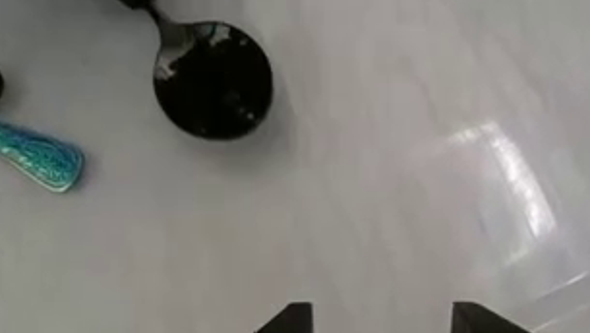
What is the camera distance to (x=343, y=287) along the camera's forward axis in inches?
9.04

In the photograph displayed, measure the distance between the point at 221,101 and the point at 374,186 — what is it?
0.064 m

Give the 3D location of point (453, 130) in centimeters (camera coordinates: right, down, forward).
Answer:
(6.0, -1.3, 23.7)

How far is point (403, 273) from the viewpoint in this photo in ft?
0.742

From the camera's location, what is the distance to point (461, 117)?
23.7cm

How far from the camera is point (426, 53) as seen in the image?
24.7 centimetres

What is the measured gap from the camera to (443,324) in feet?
0.717

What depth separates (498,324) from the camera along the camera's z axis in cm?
9.3

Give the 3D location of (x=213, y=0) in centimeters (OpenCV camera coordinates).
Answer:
(-3.4, -6.9, 27.3)

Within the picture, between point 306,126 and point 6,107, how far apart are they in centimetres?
13.3

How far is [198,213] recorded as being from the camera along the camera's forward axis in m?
0.249

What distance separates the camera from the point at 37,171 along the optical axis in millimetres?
263

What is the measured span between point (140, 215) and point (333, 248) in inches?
3.12

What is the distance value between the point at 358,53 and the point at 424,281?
0.093 metres

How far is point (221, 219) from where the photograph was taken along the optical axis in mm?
246

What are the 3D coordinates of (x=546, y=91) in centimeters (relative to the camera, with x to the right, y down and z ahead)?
(9.4, -2.8, 23.3)

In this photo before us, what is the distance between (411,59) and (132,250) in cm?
13.2

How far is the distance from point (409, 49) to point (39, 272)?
17.2cm
